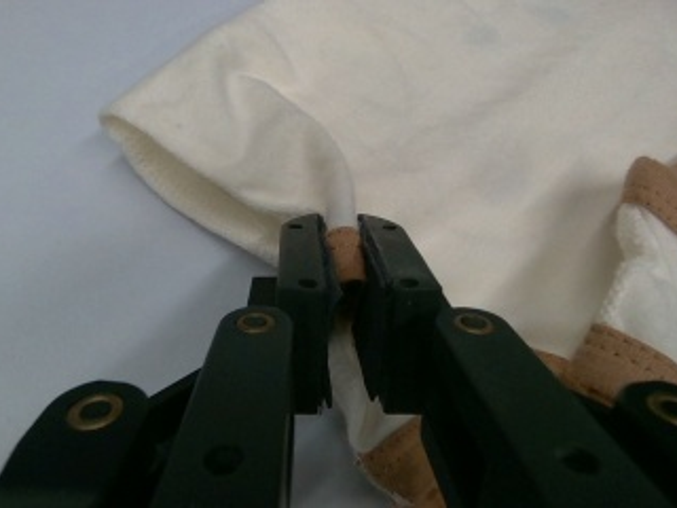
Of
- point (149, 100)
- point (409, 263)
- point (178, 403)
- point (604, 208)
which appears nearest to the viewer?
point (178, 403)

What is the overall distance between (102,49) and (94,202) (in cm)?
5.1

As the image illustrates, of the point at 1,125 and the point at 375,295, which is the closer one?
the point at 375,295

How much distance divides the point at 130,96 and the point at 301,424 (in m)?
0.084

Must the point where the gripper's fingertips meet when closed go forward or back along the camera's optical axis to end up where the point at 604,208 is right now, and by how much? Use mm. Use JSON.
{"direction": "forward", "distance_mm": 26}

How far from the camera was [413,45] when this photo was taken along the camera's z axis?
6.06 inches

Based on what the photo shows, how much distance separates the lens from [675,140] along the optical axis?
0.538ft

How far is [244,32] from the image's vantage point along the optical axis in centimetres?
12.6

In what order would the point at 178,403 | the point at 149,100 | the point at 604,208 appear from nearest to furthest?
the point at 178,403, the point at 149,100, the point at 604,208

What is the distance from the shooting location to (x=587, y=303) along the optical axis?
12.0 centimetres

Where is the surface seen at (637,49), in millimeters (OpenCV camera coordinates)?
(113, -78, 181)

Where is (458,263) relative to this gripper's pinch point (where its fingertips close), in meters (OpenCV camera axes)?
(0.028, -0.004, 0.007)

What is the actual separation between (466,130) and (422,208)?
0.036 meters

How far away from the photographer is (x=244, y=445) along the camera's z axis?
0.164 ft

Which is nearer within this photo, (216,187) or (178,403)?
(178,403)

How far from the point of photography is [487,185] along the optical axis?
0.443 feet

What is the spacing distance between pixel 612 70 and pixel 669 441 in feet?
0.518

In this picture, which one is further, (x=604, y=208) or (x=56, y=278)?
(x=604, y=208)

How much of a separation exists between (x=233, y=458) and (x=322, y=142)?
79 millimetres

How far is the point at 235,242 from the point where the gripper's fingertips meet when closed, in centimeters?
3.0

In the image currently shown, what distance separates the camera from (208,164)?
0.338 ft

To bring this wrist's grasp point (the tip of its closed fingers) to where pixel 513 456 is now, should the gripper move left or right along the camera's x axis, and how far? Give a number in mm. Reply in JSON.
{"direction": "right", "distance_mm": 17}

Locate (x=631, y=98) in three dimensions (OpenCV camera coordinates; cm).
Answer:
(10.4, -5.5, 17.0)

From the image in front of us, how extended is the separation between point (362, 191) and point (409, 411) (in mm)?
58

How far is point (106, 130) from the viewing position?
111 millimetres

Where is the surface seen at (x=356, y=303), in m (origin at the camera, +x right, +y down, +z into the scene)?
(0.003, 0.010, 0.094)

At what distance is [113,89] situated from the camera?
0.408 feet
